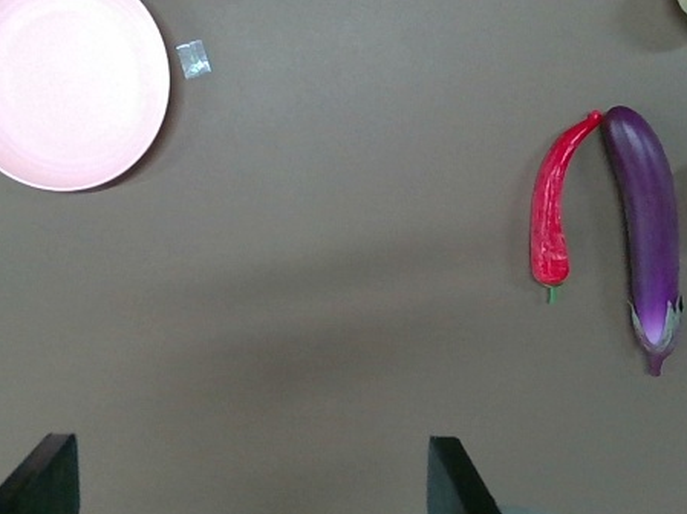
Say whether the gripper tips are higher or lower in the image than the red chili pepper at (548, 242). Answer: lower
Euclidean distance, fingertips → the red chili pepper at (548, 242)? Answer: 43.8cm
